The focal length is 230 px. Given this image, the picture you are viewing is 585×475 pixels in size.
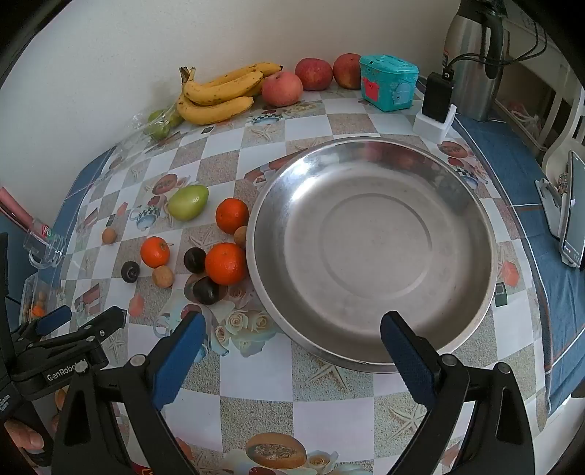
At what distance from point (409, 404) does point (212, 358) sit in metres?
0.18

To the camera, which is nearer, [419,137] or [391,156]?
[391,156]

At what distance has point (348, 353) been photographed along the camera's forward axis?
14.0 cm

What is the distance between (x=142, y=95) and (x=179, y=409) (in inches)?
26.01

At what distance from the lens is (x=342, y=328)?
17.5 centimetres

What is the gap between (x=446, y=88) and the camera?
6.99 inches

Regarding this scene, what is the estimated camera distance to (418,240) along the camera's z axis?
0.646 feet

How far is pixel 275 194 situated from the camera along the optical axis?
0.712ft

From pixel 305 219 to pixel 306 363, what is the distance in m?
0.14

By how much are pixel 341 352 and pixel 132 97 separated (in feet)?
2.28

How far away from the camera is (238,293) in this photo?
208mm

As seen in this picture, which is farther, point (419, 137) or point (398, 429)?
point (419, 137)

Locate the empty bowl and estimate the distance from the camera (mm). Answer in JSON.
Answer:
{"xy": [372, 255], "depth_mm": 200}

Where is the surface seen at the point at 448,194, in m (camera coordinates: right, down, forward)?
(0.174, -0.063, 0.198)

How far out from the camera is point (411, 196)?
0.22 meters

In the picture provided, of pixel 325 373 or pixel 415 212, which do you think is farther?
pixel 415 212

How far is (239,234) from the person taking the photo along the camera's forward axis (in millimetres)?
209

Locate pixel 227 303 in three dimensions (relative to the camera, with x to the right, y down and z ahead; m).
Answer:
(-0.062, 0.050, 0.205)
